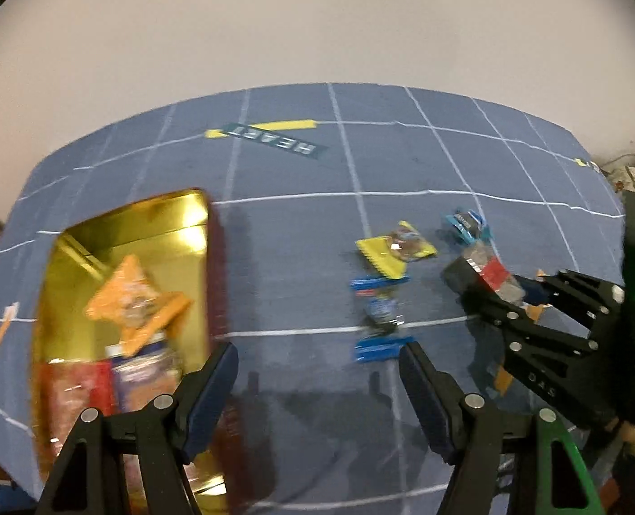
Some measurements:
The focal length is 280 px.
the spot at (496, 227) depth: 237 mm
the spot at (409, 52) depth: 327 mm
measured depth of the spot at (156, 371): 155 mm
